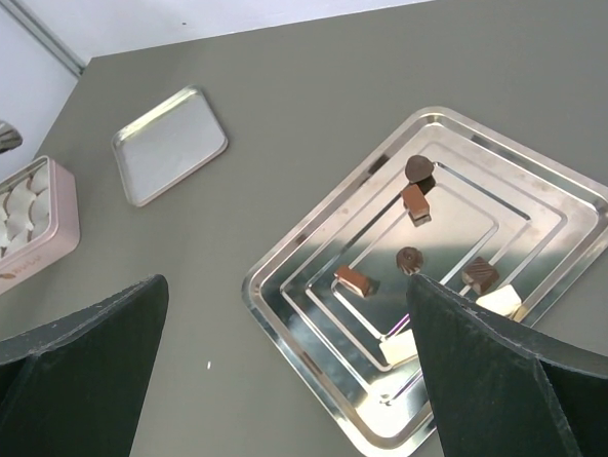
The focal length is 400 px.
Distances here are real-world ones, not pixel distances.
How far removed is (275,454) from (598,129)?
48.2cm

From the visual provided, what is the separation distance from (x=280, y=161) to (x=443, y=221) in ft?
0.785

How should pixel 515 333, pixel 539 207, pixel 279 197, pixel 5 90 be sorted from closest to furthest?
pixel 515 333
pixel 539 207
pixel 279 197
pixel 5 90

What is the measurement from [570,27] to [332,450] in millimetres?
574

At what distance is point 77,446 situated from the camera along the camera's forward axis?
8.5 cm

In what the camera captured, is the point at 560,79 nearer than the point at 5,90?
Yes

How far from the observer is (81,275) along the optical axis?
59.6 centimetres

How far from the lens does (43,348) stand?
0.078 metres

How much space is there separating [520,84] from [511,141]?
0.306ft

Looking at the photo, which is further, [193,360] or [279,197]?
[279,197]

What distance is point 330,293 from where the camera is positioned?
0.453 m

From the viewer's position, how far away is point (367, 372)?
402 mm

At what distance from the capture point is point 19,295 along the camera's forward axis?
0.623 m

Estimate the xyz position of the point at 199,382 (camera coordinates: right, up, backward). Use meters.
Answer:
(-0.120, -0.176, -0.457)

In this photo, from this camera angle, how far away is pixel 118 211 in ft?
2.080

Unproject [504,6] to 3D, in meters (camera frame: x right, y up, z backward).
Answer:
(0.282, 0.311, -0.561)

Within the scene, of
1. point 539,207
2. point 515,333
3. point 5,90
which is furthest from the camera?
point 5,90

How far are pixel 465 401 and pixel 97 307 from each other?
3.86 inches

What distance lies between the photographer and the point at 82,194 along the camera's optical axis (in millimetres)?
684

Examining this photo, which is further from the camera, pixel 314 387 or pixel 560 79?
pixel 560 79

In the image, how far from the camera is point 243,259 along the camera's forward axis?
1.687 feet

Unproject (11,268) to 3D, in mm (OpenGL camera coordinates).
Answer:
(-457, -63, -613)

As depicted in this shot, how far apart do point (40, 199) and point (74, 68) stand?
418mm
